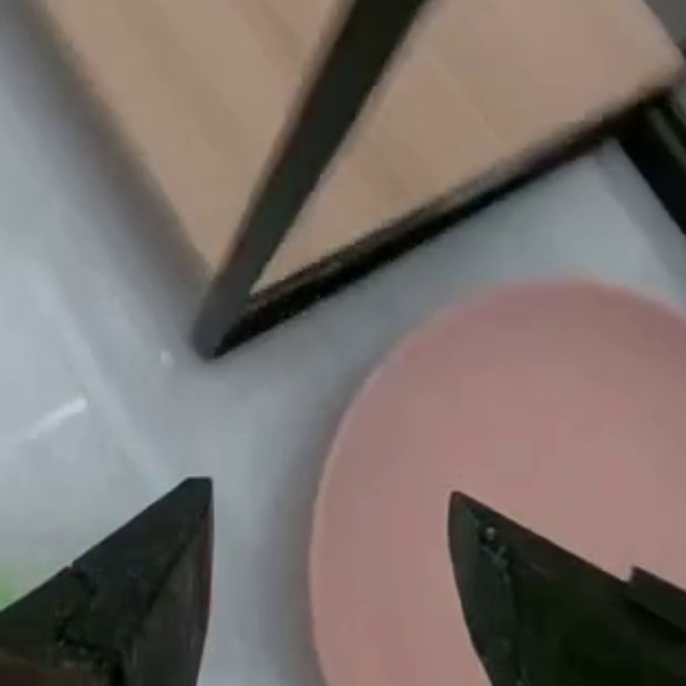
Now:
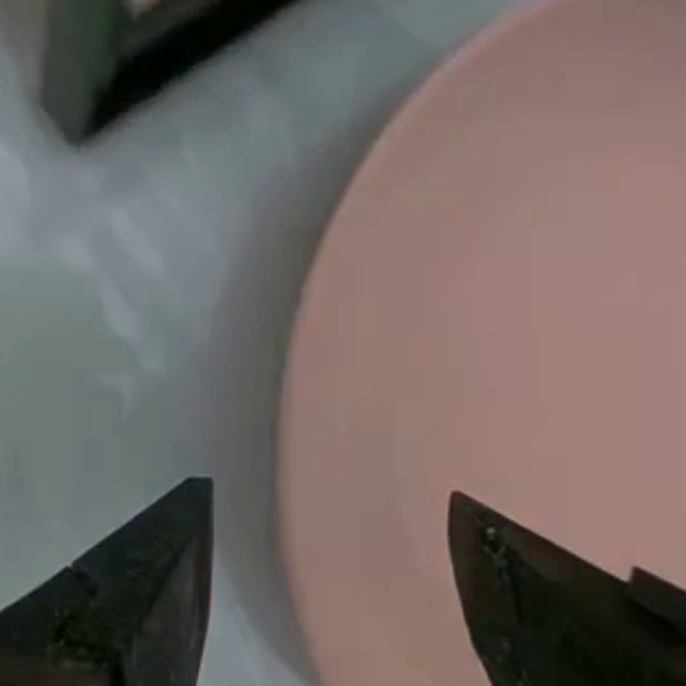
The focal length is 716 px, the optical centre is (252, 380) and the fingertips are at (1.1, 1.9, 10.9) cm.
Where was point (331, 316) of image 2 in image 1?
[355, 477]
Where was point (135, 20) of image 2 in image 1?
[252, 299]
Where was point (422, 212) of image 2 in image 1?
[416, 415]
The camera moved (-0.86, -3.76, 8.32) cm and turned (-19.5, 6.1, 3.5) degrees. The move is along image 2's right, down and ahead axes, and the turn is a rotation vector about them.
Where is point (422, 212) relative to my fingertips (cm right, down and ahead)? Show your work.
Same point in image 1: (416, 415)
Lens distortion: small
Corrected for the turn = (416, 415) rotated by (19.5, -6.1, -3.5) degrees = (336, 159)
Parallax in x = 336 − 422 = -86 px
Pixels from centre = 336 − 252 = 84 px
Depth = (focal length × move right − pixels from centre × move ahead) ÷ parallax = (716 × (-0.86) − 84 × 8.32) ÷ (-86) = (-615.76 − 698.88) ÷ (-86) = -1314.64 ÷ (-86) = 15.3 cm
Right of the camera = (x − centre x) × depth ÷ focal length = (422 − 252) × 15.3 ÷ 716 = 3.6 cm
Down from the camera = (y − centre y) × depth ÷ focal length = (212 − 380) × 15.3 ÷ 716 = -3.6 cm
Offset = (right, down, depth) − fingertips = (3.6, -3.6, 15.3) − (1.1, 1.9, 10.9) = (2.5, -5.5, 4.4) cm
If I closed now, would that point be between the fingertips? no
